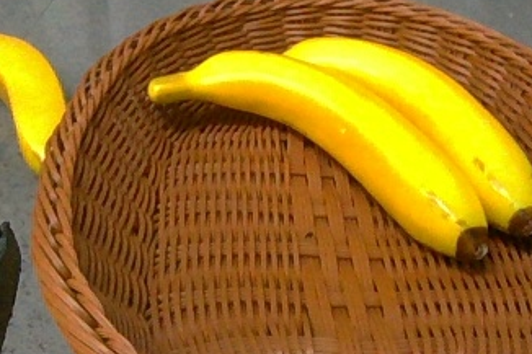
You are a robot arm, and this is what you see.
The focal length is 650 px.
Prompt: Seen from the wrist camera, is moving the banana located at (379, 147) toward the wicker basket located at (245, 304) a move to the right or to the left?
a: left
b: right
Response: a

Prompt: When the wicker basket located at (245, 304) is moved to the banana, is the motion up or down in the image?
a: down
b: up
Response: b

